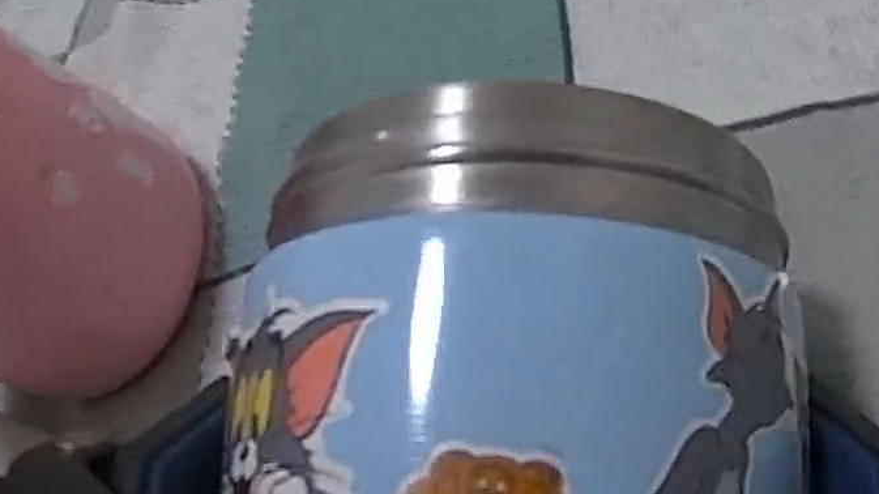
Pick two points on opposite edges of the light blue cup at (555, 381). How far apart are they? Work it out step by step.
Actual size ≈ 6.7 cm
Endpoints: (233, 381), (805, 381)
Size in pixels = 805 - 233 = 572 px
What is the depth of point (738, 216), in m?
0.111
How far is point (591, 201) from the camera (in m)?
0.102
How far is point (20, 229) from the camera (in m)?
0.195
